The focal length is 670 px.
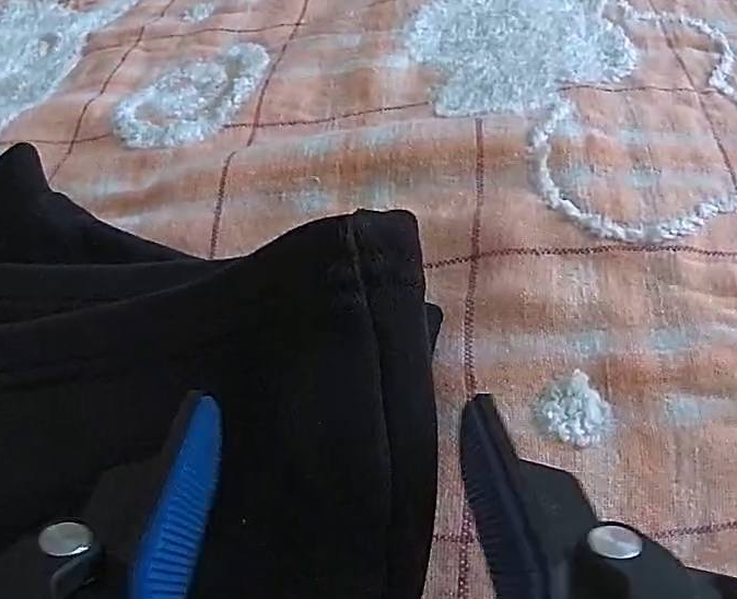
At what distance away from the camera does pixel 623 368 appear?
0.152 m

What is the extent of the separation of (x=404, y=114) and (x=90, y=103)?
0.459ft

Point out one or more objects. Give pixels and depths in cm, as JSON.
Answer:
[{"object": "blanket", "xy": [671, 294], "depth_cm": 16.2}]

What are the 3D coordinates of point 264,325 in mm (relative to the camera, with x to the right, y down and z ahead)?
(-22, 6, 142)

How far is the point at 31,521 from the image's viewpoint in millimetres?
137

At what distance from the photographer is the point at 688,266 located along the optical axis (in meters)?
0.166

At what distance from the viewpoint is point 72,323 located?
15.6cm

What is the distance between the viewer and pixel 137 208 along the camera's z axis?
21.5 centimetres

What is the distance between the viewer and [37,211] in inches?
7.72

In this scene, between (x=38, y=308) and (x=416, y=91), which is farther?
(x=416, y=91)

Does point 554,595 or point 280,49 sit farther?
point 280,49

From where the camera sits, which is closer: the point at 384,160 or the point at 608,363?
the point at 608,363

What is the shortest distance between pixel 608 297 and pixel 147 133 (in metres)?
0.177

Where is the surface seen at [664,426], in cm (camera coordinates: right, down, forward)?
(6.8, 3.0, 14.2)

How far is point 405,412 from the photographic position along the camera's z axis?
12.8 centimetres

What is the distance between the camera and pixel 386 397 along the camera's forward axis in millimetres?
128

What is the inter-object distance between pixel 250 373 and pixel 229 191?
0.089 meters

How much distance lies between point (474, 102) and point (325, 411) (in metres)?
0.134
